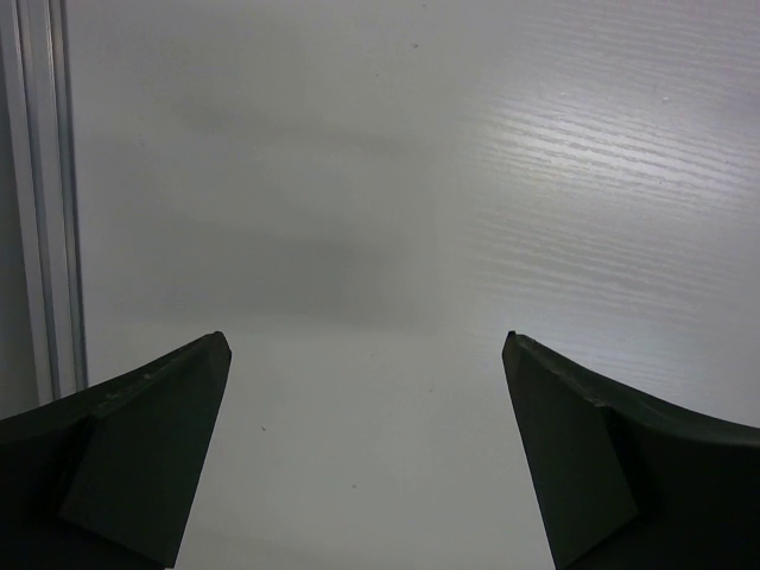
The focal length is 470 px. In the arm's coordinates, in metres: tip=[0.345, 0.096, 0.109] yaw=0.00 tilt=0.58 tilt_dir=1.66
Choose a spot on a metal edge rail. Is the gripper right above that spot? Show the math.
Metal edge rail: at (42, 178)
Going straight down, the gripper lands at: (381, 265)
Error right in the picture ≈ -0.178 m
Error up in the picture ≈ 0.045 m
Picture right, in the arm's axes = (cos(yaw), sin(yaw)) = (cos(0.00), sin(0.00)) = (1.000, 0.000)
Picture up, in the arm's axes = (-sin(yaw), cos(yaw)) = (0.000, 1.000)
Move = error right · picture right + error up · picture up = -0.178 · (1.000, 0.000) + 0.045 · (0.000, 1.000) = (-0.178, 0.045) m
Goal = tip + move = (0.345, 0.096) + (-0.178, 0.045) = (0.167, 0.141) m
Length of the move = √((-0.178)² + 0.045²) = 0.184 m
Lined up (within 0.02 m)? 0.184 ≥ 0.02, so no
